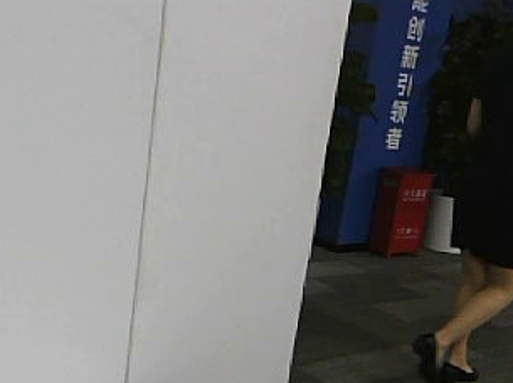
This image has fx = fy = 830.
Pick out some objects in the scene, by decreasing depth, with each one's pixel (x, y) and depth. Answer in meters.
1. red fire extinguisher box: [402, 200]; 5.451 m
2. green potted plant: [355, 94]; 5.194 m

